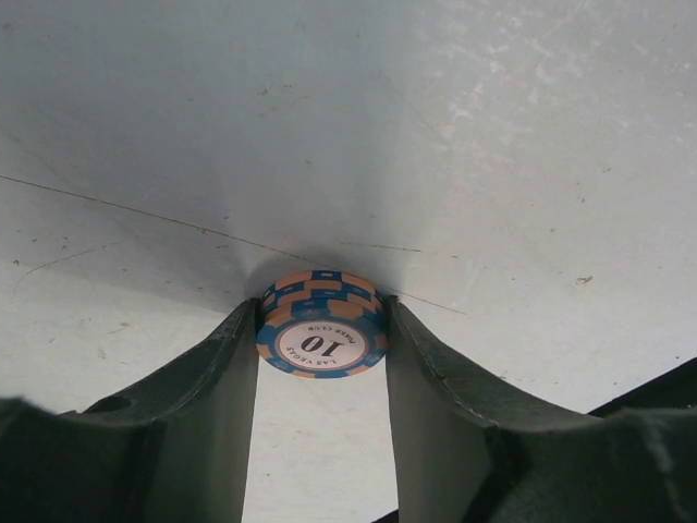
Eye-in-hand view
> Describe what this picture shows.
Two dark gripper fingers hold a small stack of blue and orange poker chips over a scratched, pale surface.
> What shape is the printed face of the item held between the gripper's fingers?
It is round.
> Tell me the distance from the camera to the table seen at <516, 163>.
approximately 0.110 m
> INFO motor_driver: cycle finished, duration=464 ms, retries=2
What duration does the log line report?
464 ms
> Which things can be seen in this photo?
A stack of poker chips, two dark gripper fingers and a pale, scratched surface are in view.
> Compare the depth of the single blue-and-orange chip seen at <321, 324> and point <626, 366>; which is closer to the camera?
the single blue-and-orange chip seen at <321, 324>
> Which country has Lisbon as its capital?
Lisbon is the capital of Portugal.
